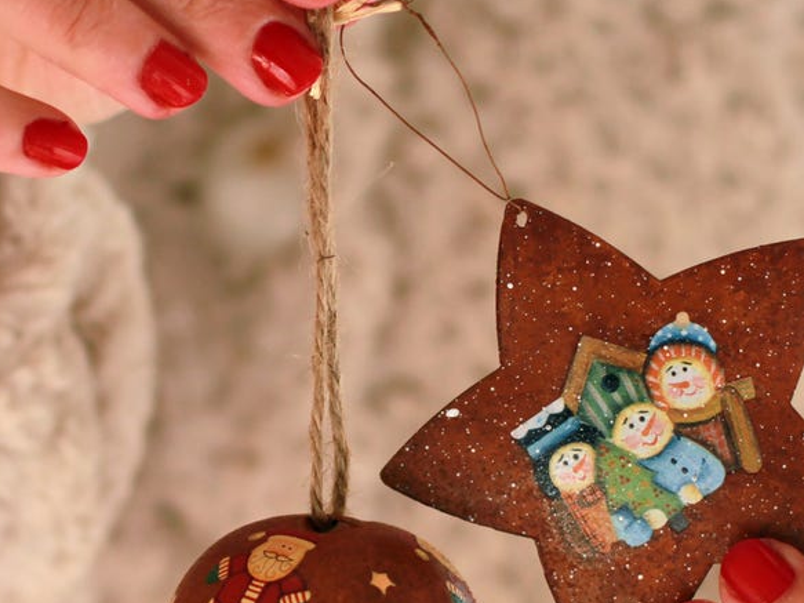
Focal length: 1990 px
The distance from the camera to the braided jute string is 39.8 centimetres.
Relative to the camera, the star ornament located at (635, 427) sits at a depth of 41.4 centimetres.
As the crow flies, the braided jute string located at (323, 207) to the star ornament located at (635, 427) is 7.9 centimetres.
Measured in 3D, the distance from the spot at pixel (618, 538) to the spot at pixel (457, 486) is 3.6 centimetres.
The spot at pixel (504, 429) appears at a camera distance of 41.7 centimetres.
